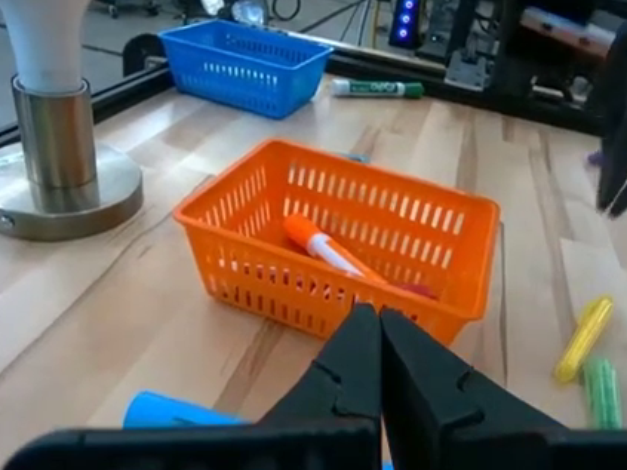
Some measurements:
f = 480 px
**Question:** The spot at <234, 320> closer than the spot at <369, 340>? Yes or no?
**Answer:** no

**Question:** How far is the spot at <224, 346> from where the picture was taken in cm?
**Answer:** 24.3 centimeters

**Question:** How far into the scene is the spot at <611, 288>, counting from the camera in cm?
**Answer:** 31.9 centimeters

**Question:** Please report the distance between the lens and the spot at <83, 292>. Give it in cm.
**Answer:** 26.2 centimeters

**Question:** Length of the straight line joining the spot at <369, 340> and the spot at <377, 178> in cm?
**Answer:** 22.2 centimeters

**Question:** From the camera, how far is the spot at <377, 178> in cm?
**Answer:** 29.8 centimeters

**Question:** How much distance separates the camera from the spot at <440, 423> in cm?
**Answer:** 6.0 centimeters

